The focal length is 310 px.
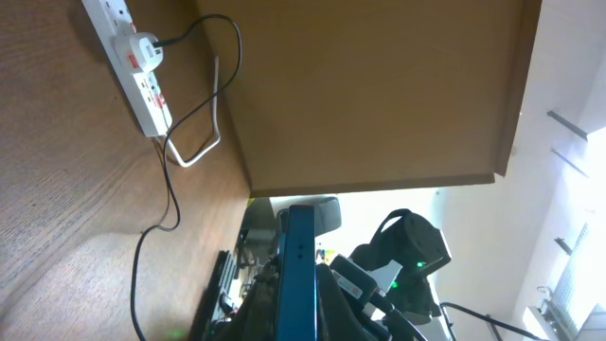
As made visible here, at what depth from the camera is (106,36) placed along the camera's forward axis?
0.42 meters

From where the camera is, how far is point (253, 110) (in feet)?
2.97

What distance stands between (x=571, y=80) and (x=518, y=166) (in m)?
0.79

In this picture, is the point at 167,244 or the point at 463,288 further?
the point at 463,288

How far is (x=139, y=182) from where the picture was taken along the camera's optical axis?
0.47 meters

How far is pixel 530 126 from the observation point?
8.634ft

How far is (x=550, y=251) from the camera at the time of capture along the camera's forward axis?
2.99 meters

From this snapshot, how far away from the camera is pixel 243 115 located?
91.6cm

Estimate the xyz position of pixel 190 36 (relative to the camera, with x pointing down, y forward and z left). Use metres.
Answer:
(-0.310, 0.703, 0.260)

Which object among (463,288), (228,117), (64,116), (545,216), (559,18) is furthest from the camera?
(463,288)

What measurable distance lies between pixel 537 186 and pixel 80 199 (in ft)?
11.60

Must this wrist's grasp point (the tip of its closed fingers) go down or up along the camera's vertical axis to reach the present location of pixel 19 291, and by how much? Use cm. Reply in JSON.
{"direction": "down", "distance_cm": 7.7}

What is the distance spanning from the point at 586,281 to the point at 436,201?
1.33 m

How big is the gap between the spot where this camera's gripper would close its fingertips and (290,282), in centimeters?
1.8

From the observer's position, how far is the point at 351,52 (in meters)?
0.79

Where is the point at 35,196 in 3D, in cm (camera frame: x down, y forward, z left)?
(2.5, 30.5, 26.9)

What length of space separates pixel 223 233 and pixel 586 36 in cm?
297.3

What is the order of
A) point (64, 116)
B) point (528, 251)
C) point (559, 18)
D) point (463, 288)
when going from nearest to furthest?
1. point (64, 116)
2. point (559, 18)
3. point (528, 251)
4. point (463, 288)

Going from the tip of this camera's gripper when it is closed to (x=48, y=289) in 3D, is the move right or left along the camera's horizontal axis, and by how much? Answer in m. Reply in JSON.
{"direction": "left", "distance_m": 0.257}

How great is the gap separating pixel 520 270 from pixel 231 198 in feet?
12.46

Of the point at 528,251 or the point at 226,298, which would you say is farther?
the point at 528,251

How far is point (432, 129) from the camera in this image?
0.88m

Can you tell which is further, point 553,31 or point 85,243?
point 553,31

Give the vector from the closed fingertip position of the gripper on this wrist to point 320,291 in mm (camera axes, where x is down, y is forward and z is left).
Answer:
(-5, -21, -5)

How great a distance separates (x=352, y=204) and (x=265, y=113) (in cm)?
243.0

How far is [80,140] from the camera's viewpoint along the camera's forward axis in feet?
1.21

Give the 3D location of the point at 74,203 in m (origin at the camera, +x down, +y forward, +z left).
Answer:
(0.036, 0.348, 0.262)
